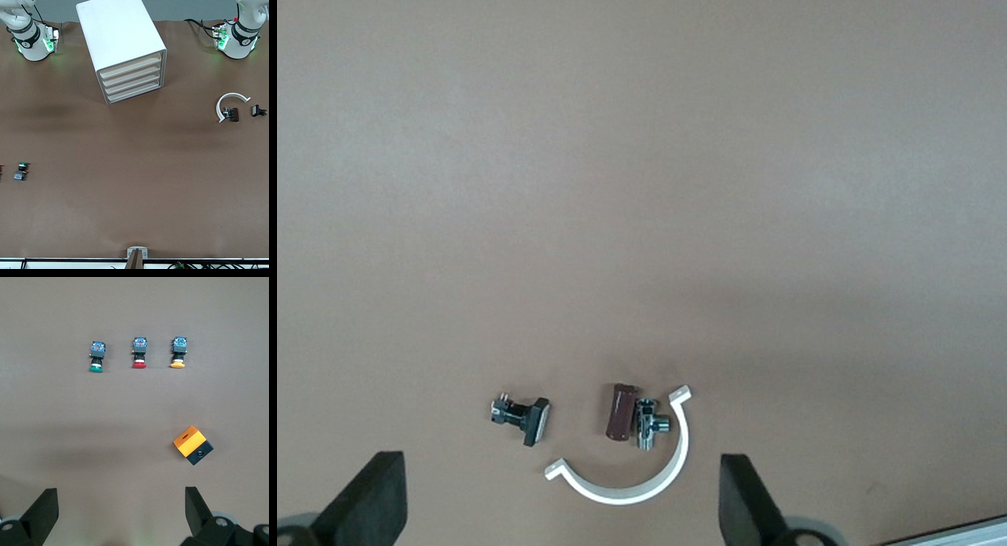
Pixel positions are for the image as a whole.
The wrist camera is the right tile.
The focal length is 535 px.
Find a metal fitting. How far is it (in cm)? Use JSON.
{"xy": [647, 425], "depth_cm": 62.3}
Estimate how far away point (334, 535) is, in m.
0.11
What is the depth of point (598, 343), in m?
0.63
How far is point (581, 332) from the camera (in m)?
0.63
